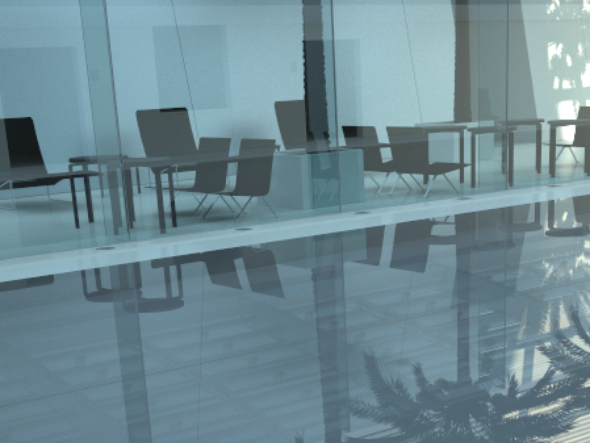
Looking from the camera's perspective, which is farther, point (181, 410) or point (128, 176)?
point (128, 176)

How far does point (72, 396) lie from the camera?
646 cm

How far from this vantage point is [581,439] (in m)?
5.20

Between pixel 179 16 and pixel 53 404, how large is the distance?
23.1 ft

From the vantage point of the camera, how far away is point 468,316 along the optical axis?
8.08 m

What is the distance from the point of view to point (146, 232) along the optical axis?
12549 mm

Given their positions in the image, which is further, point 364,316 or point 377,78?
point 377,78

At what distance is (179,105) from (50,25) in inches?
61.5

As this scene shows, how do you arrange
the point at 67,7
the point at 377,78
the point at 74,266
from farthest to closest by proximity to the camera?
the point at 377,78 → the point at 67,7 → the point at 74,266

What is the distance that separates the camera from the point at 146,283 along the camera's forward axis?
398 inches

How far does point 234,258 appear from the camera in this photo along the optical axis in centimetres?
1128

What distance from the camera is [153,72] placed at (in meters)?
12.5

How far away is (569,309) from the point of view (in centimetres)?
812

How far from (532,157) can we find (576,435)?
36.3 ft

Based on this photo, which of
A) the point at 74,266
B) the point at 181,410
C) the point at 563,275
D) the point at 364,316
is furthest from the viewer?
the point at 74,266

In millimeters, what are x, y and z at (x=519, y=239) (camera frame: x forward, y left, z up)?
(11567, -2226, -181)

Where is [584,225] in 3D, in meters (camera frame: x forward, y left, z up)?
(12.38, -3.06, -0.04)

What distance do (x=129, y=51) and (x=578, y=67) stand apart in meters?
6.87

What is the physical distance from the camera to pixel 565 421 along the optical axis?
216 inches

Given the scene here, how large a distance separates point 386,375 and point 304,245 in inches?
214

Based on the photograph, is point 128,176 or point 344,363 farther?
point 128,176

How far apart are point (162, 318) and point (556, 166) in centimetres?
916

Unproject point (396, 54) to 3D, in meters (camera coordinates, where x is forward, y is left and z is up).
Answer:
(14.45, -1.21, 1.91)
